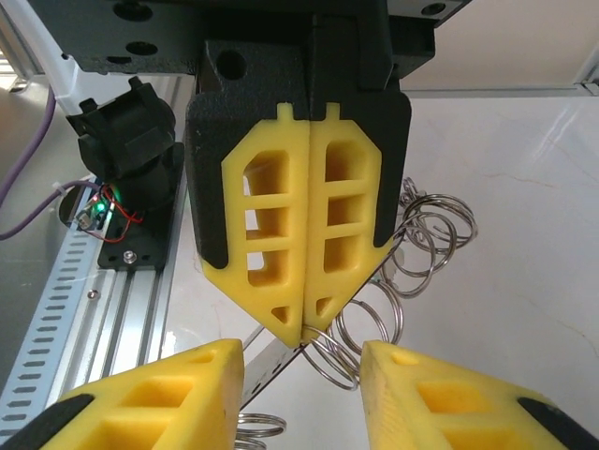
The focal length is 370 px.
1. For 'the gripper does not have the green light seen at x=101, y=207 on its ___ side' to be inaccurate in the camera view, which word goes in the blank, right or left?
Left
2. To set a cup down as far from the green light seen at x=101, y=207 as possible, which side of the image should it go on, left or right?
Right
